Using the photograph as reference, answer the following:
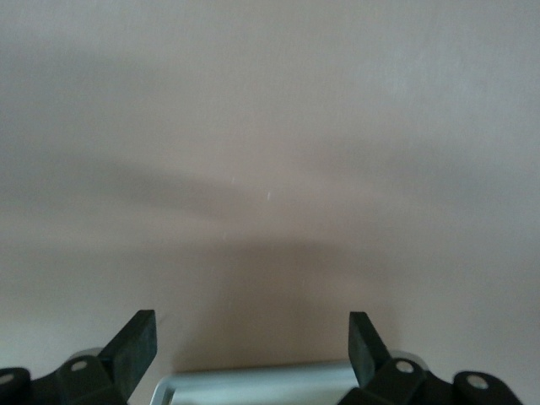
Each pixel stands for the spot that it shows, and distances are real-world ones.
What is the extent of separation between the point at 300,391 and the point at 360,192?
234 millimetres

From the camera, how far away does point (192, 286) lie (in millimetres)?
340

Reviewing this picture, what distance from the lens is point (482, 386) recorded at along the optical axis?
92 mm

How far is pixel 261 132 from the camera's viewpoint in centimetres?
28.2

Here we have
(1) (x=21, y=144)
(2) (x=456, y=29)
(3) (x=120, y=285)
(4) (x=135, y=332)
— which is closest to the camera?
(4) (x=135, y=332)

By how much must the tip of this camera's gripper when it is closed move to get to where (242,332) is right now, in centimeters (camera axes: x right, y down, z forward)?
(-2.3, 7.8, 19.9)

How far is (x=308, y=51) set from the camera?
0.259 meters

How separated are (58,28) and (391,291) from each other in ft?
1.254

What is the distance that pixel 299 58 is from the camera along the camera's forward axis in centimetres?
26.1

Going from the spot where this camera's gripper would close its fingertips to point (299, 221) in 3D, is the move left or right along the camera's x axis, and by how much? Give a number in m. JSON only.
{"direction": "right", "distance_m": 0.036}

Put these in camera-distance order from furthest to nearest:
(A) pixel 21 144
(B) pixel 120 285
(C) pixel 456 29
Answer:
(B) pixel 120 285, (A) pixel 21 144, (C) pixel 456 29

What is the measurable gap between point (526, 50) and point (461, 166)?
10.1 centimetres

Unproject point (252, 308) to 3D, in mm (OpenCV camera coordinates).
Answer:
(-21, 110, 351)

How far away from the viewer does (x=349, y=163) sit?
11.58 inches

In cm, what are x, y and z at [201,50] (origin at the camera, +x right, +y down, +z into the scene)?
(-5.7, -12.3, 25.7)

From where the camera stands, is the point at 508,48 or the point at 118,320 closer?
the point at 508,48

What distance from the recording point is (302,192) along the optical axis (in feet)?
0.996

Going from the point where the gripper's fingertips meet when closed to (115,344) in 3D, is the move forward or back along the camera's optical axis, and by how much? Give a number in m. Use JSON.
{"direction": "back", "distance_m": 0.044}

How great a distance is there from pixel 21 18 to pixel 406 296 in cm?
42.4

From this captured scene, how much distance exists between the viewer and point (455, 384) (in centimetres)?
9.7

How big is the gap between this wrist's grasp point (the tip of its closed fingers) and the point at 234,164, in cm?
16.4

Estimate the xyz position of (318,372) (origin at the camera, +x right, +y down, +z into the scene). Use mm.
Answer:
(52, 190, 370)

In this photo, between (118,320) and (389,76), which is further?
(118,320)

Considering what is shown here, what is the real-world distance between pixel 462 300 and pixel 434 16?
283mm

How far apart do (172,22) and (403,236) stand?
279 millimetres

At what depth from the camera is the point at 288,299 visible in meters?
0.348

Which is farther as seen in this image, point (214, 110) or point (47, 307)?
point (47, 307)
